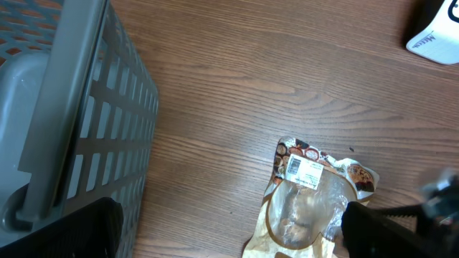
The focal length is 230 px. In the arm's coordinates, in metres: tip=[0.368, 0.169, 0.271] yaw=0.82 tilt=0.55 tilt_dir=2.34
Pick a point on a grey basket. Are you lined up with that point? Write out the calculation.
Grey basket: pixel (79, 92)
Going straight down, the gripper lands at: (224, 168)
Offset right in the image: about -0.071 m
Offset up in the image: about 0.051 m
Image right, in the arm's axes = (cos(yaw), sin(yaw)) = (cos(0.82), sin(0.82)) = (0.682, 0.731)
Image up, in the arm's axes = (-sin(yaw), cos(yaw)) = (-0.731, 0.682)
Move = offset right * image right + offset up * image up = -0.071 * (0.682, 0.731) + 0.051 * (-0.731, 0.682) = (-0.086, -0.017) m
New position = tip + move = (0.368, 0.169) + (-0.086, -0.017) = (0.282, 0.152) m
Distance to move = sqrt((-0.086)^2 + (-0.017)^2) = 0.088 m
Lined up (within 0.02 m)? 0.088 >= 0.02, so no
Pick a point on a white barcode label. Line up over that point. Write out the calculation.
White barcode label: pixel (303, 172)
Going straight down, the gripper lands at: (224, 168)
Offset right in the image: about 0.117 m
Offset up in the image: about -0.003 m
Image right, in the arm's axes = (cos(yaw), sin(yaw)) = (cos(0.82), sin(0.82)) = (0.682, 0.731)
Image up, in the arm's axes = (-sin(yaw), cos(yaw)) = (-0.731, 0.682)
Move = offset right * image right + offset up * image up = 0.117 * (0.682, 0.731) + (-0.003) * (-0.731, 0.682) = (0.082, 0.083) m
New position = tip + move = (0.368, 0.169) + (0.082, 0.083) = (0.450, 0.252) m
Distance to move = sqrt(0.082^2 + 0.083^2) = 0.117 m
Lined up already (within 0.02 m)? 0.117 >= 0.02, so no
